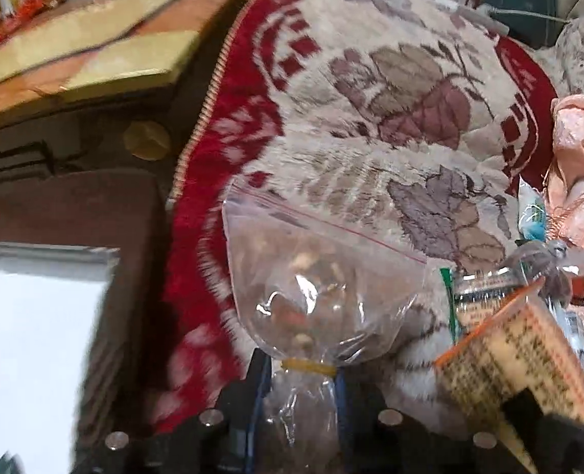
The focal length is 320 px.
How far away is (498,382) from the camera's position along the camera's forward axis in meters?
0.096

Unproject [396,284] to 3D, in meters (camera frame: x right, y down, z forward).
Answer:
(0.039, 0.017, 0.112)

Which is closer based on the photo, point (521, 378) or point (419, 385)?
point (521, 378)

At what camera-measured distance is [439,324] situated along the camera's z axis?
0.192m

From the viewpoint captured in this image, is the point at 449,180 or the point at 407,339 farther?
the point at 449,180

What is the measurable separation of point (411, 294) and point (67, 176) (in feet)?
0.940

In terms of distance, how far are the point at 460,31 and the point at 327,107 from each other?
0.282m

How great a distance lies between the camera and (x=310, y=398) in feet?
0.297

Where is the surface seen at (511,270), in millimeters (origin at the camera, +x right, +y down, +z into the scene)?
(151, 18, 177)

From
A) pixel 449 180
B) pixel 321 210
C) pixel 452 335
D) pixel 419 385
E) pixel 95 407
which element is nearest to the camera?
pixel 95 407

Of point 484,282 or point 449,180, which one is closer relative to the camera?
point 484,282

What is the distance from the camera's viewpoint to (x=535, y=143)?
1.049 ft

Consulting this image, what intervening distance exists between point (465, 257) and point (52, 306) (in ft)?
1.034

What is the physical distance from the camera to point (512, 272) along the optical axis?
0.577 feet

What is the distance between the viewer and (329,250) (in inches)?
4.30

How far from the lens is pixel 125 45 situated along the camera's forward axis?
1.255 ft

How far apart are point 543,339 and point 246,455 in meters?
0.112

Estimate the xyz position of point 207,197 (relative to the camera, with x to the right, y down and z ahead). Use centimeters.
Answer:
(-6.8, -3.2, 24.4)

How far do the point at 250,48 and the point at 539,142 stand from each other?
39.0 centimetres

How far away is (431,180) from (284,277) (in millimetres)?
228

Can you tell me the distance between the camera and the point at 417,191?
26.4 cm

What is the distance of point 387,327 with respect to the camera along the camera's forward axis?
104 mm

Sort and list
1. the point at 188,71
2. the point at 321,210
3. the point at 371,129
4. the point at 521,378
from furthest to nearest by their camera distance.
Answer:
the point at 188,71
the point at 371,129
the point at 321,210
the point at 521,378
